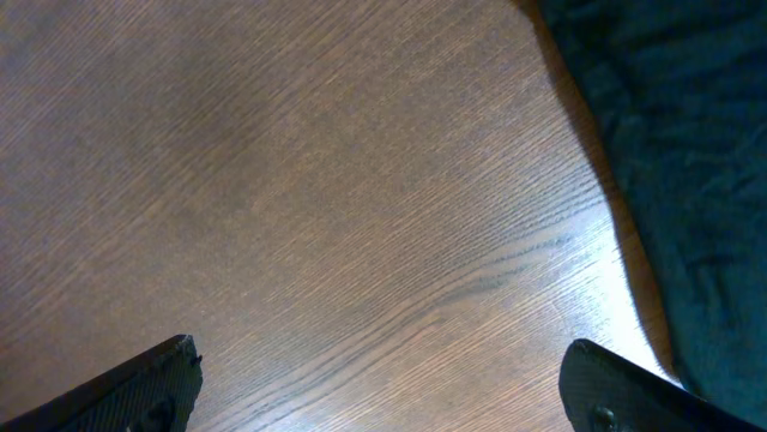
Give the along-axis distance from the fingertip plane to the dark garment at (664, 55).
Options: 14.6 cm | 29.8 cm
14.6 cm
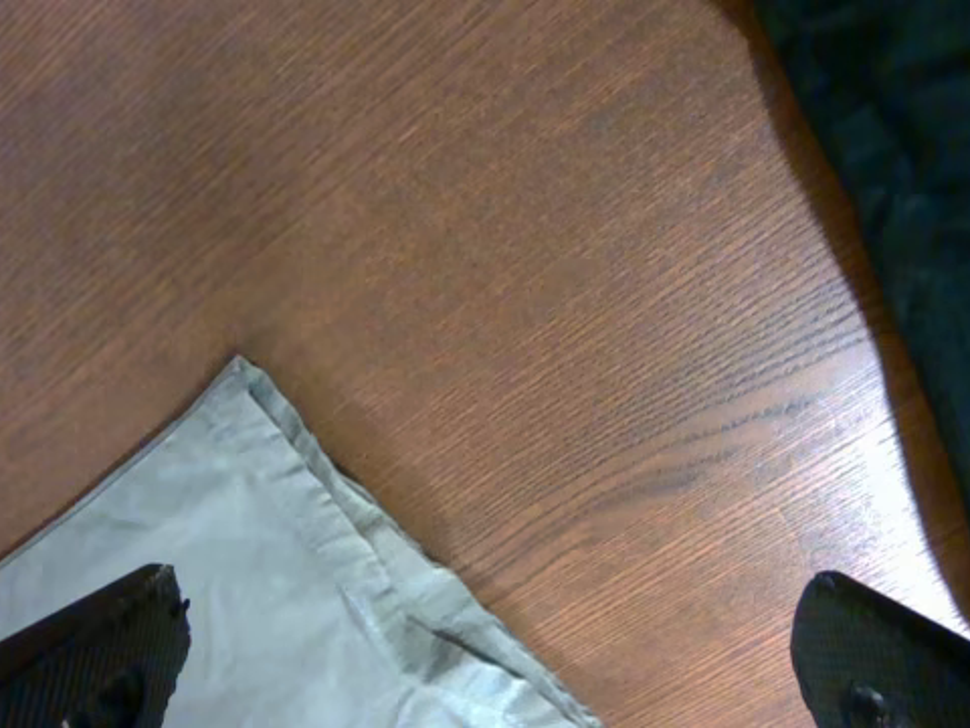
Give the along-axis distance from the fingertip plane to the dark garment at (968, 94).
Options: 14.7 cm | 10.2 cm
14.7 cm
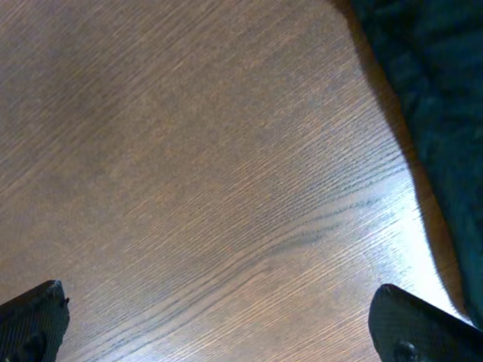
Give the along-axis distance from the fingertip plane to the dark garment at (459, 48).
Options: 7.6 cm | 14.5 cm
14.5 cm
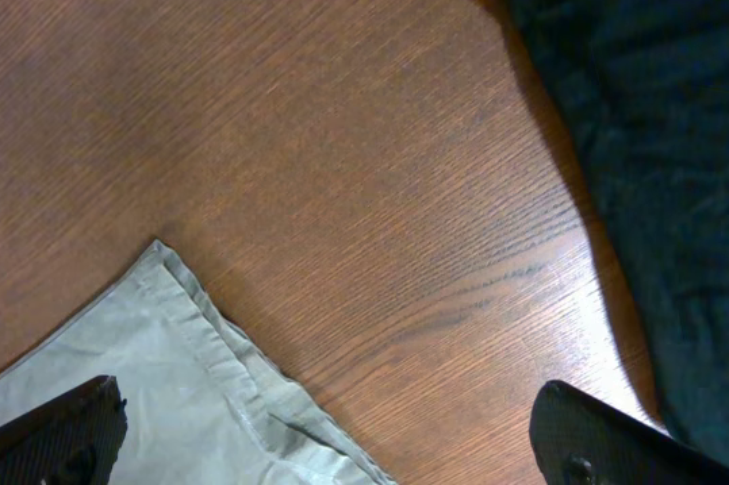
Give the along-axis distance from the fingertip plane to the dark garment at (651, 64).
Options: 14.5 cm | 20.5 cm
14.5 cm
